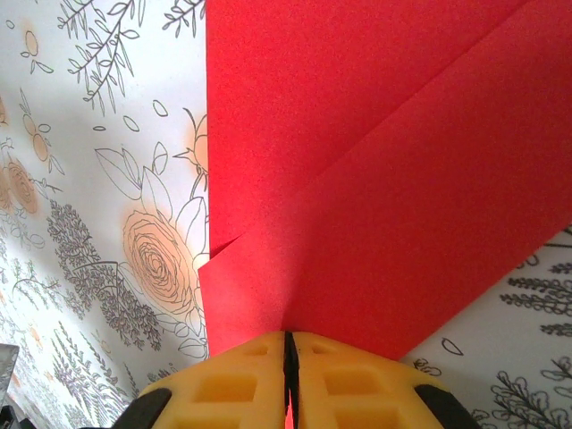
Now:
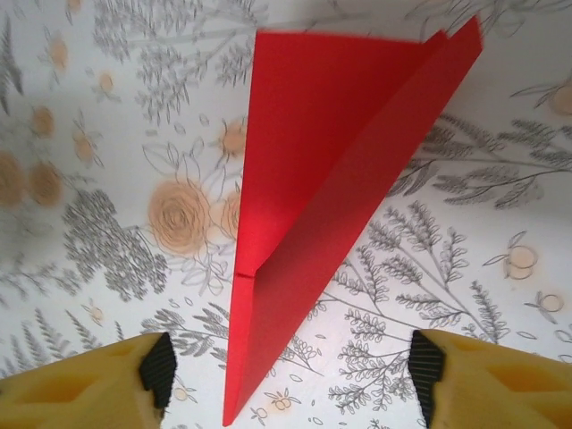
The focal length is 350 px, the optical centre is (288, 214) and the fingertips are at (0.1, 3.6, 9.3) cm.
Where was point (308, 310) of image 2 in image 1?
out of view
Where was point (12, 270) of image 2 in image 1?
[30, 276]
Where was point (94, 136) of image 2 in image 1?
[43, 128]
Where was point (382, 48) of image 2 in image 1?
out of view
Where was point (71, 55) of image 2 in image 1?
out of view
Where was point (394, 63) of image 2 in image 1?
out of view
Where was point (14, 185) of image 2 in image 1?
[2, 185]
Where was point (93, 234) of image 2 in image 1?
[79, 259]
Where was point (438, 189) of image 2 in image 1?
out of view
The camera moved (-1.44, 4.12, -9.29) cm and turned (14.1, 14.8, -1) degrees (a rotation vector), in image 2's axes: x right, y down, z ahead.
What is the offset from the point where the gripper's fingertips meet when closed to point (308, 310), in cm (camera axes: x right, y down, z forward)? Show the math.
Same point in image 1: out of view, so can't triangulate
Depth ≈ 16.0 cm
Right of the camera = (x - centre x) × depth / focal length = (308 - 288) × 16.0 / 350 = 0.9 cm
Down from the camera = (y - centre y) × depth / focal length = (310 - 214) × 16.0 / 350 = 4.4 cm
Offset = (right, down, depth) - fingertips = (0.9, 4.4, 16.0) - (0.1, 3.6, 9.3) = (0.8, 0.8, 6.7) cm
Between the fingers? no
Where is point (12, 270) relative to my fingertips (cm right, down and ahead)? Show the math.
Same point in image 1: (30, 276)
Lens distortion: small
Corrected for the turn = (30, 276) rotated by (-14.1, -14.8, 1) degrees = (-188, 399)
Shift in x = -188 - 12 = -200 px
Pixels from centre = -188 - 288 = -476 px
Depth = (focal length × move right - pixels from centre × move ahead) / shift = (350 × (-1.44) - (-476) × (-9.29)) / (-200) = (-504 - 4422.04) / (-200) = -4926.04 / (-200) = 24.6 cm
Right of the camera ≈ -19.7 cm
Down from the camera ≈ 4.0 cm
Offset = (right, down, depth) - fingertips = (-19.7, 4.0, 24.6) - (0.1, 3.6, 9.3) = (-19.8, 0.4, 15.3) cm
Between the fingers? no
